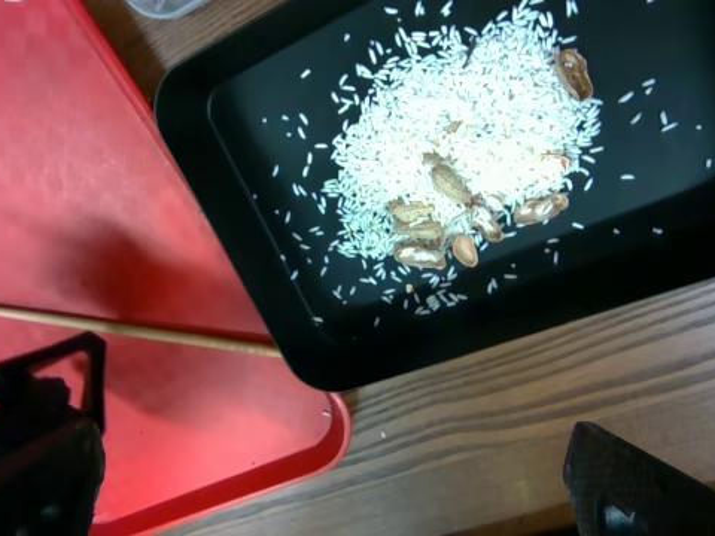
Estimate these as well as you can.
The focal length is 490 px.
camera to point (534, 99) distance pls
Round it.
Point (534, 99) sits about 24cm away.
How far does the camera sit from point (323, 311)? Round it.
Approximately 30cm.
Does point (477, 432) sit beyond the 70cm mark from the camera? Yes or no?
No
